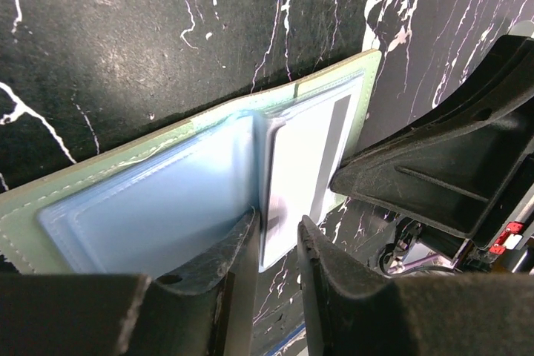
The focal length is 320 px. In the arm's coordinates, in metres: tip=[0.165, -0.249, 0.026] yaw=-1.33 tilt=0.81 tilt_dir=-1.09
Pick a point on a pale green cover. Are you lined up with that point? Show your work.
Pale green cover: at (7, 213)
Going straight down, the gripper lands at: (272, 216)
Offset right in the picture: about -0.081 m
Offset up in the picture: about 0.053 m
Picture right, in the arm's axes = (cos(yaw), sin(yaw)) = (cos(-1.33), sin(-1.33)) = (0.238, -0.971)
Picture up, in the arm's axes = (-sin(yaw), cos(yaw)) = (0.971, 0.238)
Move = offset right * picture right + offset up * picture up = -0.081 * (0.238, -0.971) + 0.053 * (0.971, 0.238) = (0.032, 0.091) m
Target = tip + move = (0.165, -0.249) + (0.032, 0.091) = (0.197, -0.158) m
Distance to move = sqrt(0.032^2 + 0.091^2) = 0.096 m
Lined up (within 0.02 m)? 0.096 >= 0.02, so no
